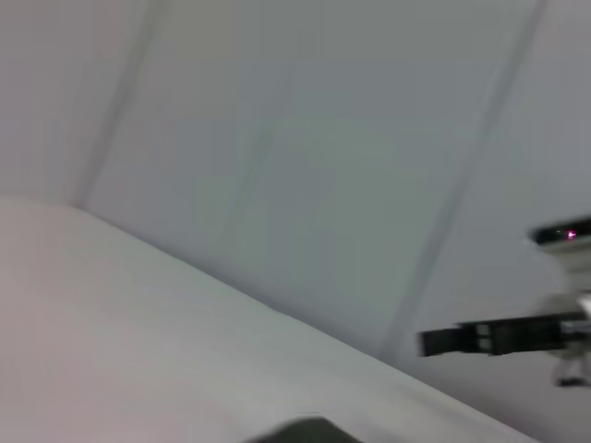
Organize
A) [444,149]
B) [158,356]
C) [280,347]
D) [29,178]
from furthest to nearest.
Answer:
[29,178] → [444,149] → [280,347] → [158,356]

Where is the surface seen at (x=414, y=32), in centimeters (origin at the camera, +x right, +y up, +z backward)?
(22.0, 34.1, -100.5)

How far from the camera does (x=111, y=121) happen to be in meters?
1.278

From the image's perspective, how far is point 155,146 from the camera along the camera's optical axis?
1.224 meters

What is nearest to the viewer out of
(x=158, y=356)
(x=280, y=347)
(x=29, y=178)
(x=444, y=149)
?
(x=158, y=356)

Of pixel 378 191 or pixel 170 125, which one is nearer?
pixel 378 191

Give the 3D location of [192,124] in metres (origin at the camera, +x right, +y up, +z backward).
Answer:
(-0.205, 0.214, -1.192)

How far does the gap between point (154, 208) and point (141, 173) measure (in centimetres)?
8.6

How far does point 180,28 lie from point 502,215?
783mm

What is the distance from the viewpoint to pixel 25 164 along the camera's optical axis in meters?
1.141

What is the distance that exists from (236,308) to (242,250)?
0.695 ft

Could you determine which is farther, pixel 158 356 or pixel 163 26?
pixel 163 26

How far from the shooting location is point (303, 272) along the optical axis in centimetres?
104.4

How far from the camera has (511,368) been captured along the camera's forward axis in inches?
34.30

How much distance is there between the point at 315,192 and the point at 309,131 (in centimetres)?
12.0

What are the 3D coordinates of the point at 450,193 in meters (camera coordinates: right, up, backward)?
(0.268, 0.053, -0.943)

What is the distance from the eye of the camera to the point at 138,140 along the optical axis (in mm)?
1244

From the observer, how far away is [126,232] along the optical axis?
122.7 cm

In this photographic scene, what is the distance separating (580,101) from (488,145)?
0.146 meters

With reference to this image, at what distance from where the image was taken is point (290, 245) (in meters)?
1.063

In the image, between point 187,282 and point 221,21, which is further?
point 221,21

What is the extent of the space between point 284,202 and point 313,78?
244mm

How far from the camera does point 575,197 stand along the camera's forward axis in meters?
0.859
